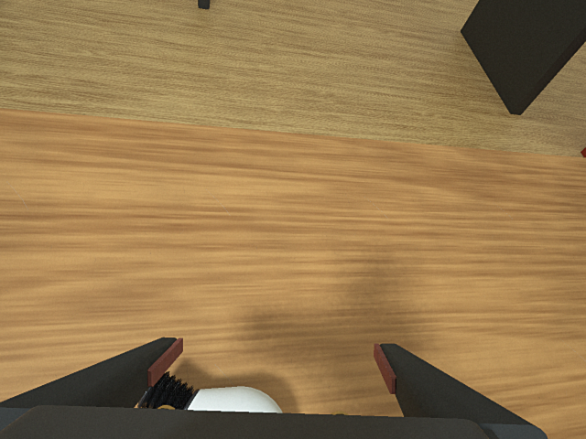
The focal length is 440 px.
<question>Work out how far the gripper fingertips are from point (301, 200).</question>
<answer>251 mm</answer>
<question>Work out how far left or right the bulb is from the claw.</question>
<answer>46 mm to the left</answer>
<question>If the end effector travels 40 mm straight along where it's pointed, does it stop short of the bulb? Yes or no?</question>
<answer>Yes</answer>
<question>What is the lateral distance, with direction, from the gripper tips to point (472, 239)?</question>
<answer>175 mm to the right</answer>
<question>From the wrist cam's point of view, where is point (42, 243) relative to the gripper's aim, horizontally and vertically?</question>
<answer>182 mm to the left / 26 mm up</answer>
<question>How far ahead, along the approach direction, is point (42, 243) from the gripper fingers?</question>
<answer>150 mm</answer>
